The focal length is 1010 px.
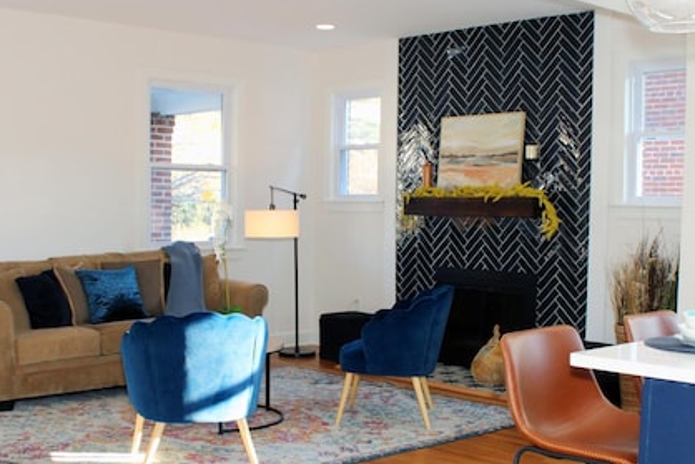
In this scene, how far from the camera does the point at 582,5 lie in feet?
23.4

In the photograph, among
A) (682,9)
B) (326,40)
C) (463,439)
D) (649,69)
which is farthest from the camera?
(326,40)

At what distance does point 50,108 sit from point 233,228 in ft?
6.49

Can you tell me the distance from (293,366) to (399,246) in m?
1.42

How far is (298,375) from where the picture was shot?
24.9 ft

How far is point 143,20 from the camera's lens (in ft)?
25.4

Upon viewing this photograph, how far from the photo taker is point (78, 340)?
20.8ft

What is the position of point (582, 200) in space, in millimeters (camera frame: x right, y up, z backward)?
(1684, 225, -7429)

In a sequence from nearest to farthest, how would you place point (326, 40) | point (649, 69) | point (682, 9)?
point (682, 9)
point (649, 69)
point (326, 40)

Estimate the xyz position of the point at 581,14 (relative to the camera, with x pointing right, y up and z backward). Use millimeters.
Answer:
(1667, 1559, -7434)

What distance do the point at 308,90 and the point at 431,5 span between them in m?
2.36

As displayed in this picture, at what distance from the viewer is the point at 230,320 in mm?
4604

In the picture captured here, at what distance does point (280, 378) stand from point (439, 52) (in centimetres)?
296

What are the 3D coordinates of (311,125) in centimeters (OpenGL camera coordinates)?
(-33, 97, -931)

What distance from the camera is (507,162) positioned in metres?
7.82

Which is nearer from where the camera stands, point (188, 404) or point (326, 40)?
point (188, 404)

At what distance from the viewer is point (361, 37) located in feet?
27.9

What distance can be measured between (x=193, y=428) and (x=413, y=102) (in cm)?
383

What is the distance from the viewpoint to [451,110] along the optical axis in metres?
8.24

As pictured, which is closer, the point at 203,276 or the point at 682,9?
the point at 682,9

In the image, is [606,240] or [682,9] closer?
[682,9]

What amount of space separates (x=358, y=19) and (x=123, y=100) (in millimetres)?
1950

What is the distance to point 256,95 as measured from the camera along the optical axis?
8898 mm
